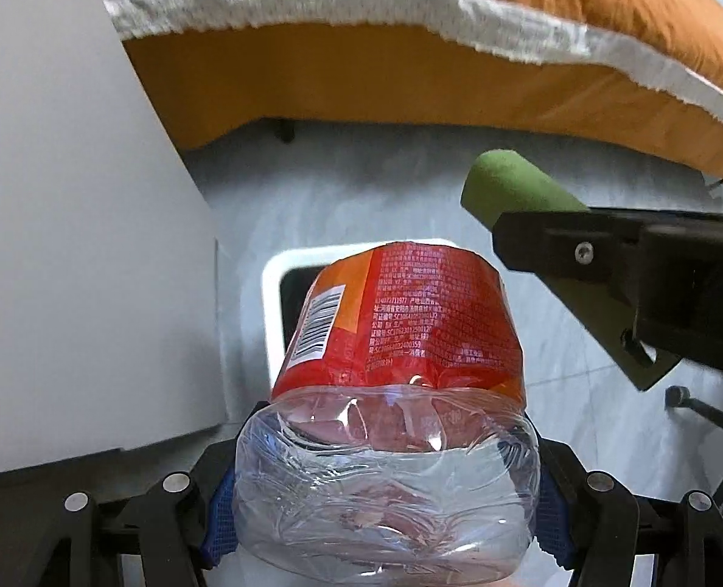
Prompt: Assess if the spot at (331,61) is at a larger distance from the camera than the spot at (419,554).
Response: yes

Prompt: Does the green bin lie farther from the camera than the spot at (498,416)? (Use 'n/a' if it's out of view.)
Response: n/a

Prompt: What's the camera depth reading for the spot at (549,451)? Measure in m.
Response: 0.077 m

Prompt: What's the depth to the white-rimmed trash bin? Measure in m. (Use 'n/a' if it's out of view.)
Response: 0.363 m

